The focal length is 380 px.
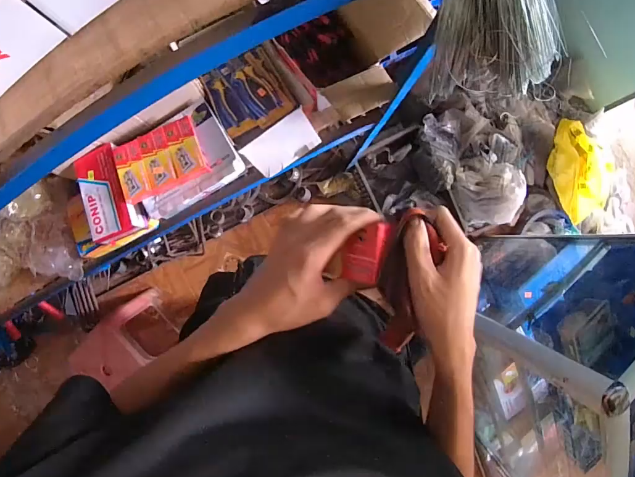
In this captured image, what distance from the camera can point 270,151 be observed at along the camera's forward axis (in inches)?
27.88

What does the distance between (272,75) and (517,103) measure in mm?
1159

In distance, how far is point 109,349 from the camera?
1.020 m

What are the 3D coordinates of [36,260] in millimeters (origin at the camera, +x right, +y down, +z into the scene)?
(-596, 56, 649)

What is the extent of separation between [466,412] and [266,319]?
0.232 meters

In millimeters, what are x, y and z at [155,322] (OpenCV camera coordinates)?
(-651, 354, 1427)

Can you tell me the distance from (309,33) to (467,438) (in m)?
0.698

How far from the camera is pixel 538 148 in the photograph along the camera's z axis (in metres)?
1.349

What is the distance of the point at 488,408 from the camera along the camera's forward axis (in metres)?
1.049

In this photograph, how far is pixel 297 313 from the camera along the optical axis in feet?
1.115

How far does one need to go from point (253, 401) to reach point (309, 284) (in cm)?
11.3

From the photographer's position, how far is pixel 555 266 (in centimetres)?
81.3

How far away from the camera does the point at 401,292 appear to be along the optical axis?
33.2 centimetres

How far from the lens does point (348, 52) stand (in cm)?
67.8

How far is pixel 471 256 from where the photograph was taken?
32.6 centimetres

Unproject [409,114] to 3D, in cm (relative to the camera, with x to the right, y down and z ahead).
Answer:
(35.5, -44.7, 133.1)
